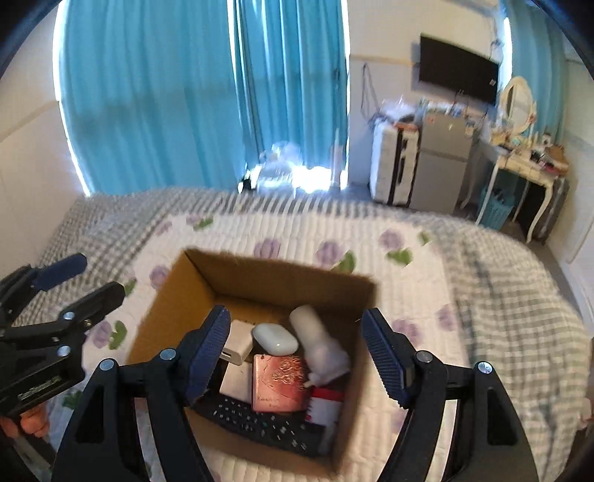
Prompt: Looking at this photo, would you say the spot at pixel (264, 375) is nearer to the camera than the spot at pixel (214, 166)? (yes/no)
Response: Yes.

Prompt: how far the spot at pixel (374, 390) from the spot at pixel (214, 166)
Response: 1667 millimetres.

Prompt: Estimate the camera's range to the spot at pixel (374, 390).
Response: 214 millimetres.

